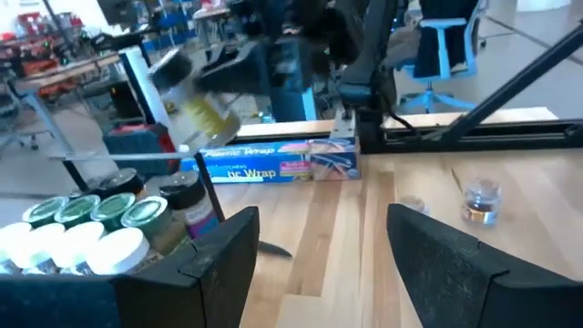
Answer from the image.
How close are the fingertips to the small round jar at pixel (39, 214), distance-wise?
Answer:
Approximately 35cm.
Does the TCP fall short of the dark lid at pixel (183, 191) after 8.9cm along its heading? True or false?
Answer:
True.
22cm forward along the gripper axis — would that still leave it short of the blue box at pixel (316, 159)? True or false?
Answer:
True.
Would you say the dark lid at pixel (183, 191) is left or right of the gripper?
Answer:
That's left.
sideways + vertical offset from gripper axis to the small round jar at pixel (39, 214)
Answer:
Move 28cm to the left and 10cm down.
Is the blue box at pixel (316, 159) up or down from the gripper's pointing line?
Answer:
Move down.
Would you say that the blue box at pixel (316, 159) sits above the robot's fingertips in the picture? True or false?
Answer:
True.
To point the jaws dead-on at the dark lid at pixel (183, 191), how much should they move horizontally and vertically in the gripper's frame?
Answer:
Move 12cm to the left and 7cm down.
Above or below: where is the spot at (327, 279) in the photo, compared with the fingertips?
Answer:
In the photo, the spot at (327, 279) is below the fingertips.
